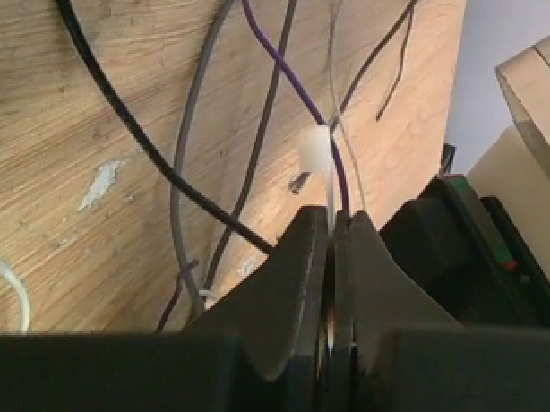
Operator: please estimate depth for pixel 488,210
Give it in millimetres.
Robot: Close to 188mm.
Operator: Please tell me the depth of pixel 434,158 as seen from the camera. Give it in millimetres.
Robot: About 673mm from the camera.
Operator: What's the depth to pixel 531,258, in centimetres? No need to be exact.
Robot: Looks like 18cm.
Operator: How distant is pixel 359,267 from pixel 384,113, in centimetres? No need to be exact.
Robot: That's roughly 34cm.
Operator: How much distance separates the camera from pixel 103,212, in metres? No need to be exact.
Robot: About 0.18m from the camera.
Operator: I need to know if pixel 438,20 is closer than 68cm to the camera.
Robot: yes
